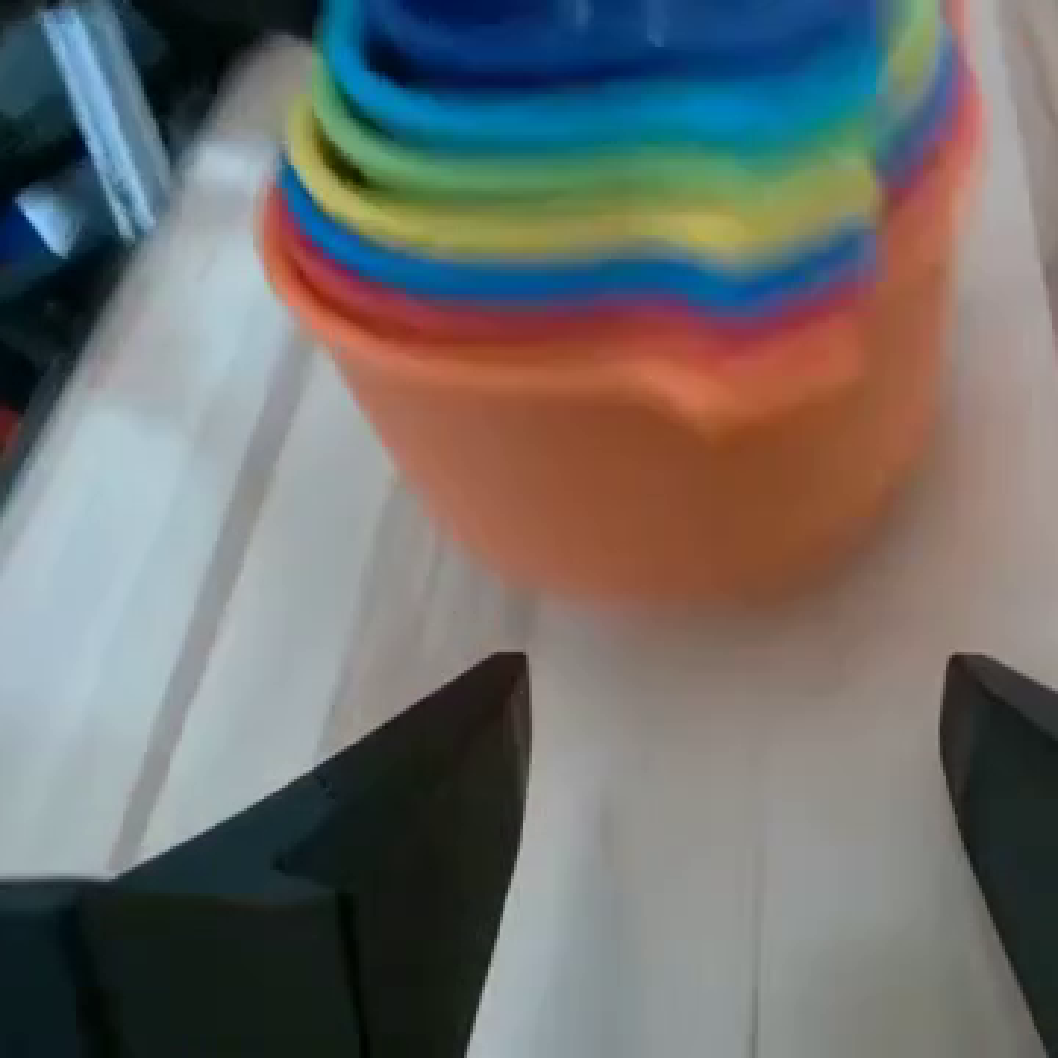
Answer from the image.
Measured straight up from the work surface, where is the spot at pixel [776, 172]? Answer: 58 millimeters
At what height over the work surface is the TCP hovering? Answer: 22 millimeters
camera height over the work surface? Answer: 115 millimeters
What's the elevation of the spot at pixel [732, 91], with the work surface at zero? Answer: 65 millimeters
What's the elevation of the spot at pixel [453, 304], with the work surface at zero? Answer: 64 millimeters
